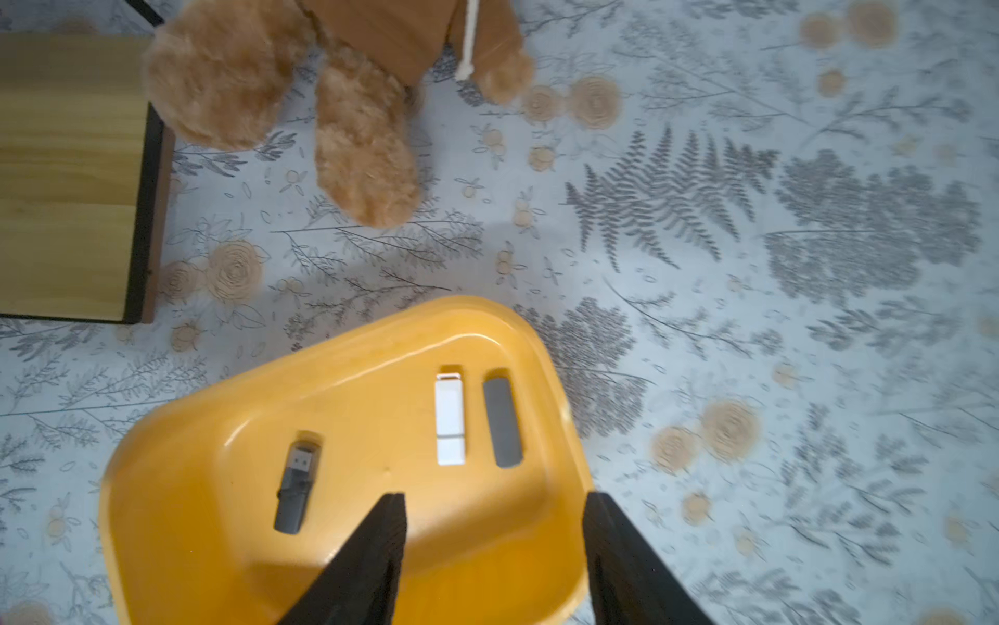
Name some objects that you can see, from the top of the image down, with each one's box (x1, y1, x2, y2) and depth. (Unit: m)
- brown teddy bear: [144, 0, 534, 228]; 0.194 m
- yellow plastic bin: [99, 297, 593, 625]; 0.219 m
- black usb stick: [274, 442, 318, 534]; 0.232 m

